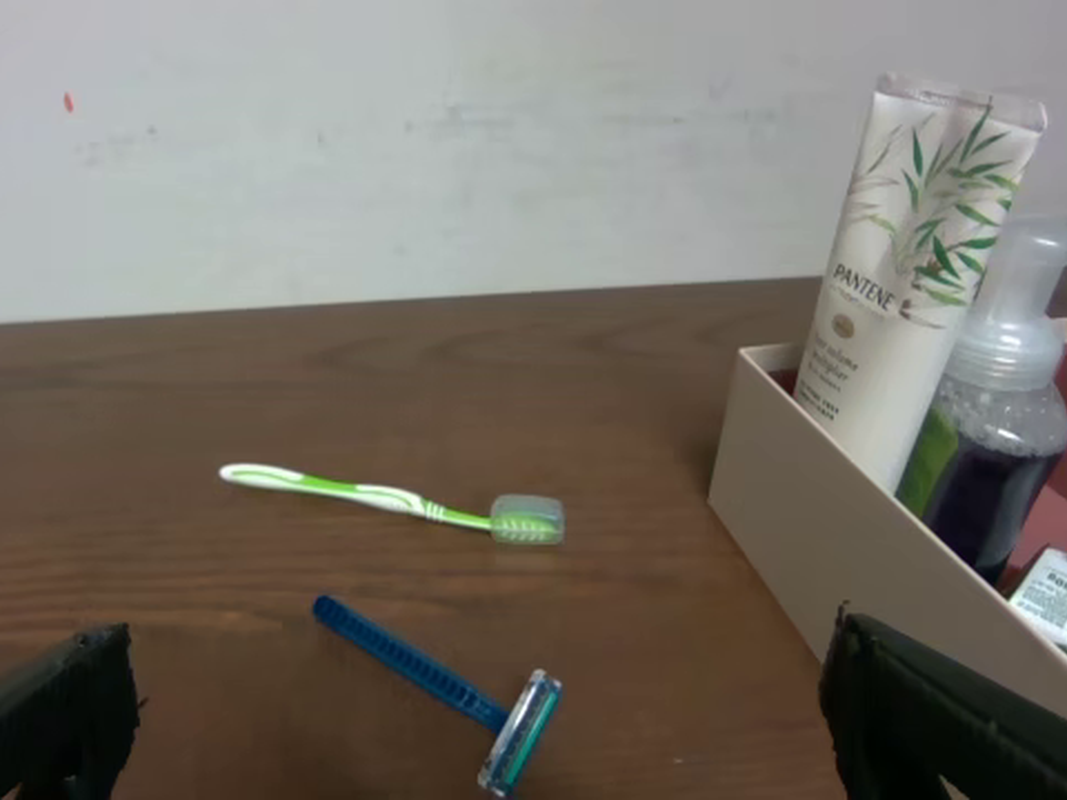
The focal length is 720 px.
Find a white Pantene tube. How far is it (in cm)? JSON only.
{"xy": [952, 136], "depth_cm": 23.5}
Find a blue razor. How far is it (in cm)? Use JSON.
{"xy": [516, 725], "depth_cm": 25.7}
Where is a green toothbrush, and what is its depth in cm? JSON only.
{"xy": [527, 518], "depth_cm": 35.6}
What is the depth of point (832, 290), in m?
0.28
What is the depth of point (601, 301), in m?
0.61
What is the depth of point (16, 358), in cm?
52.9
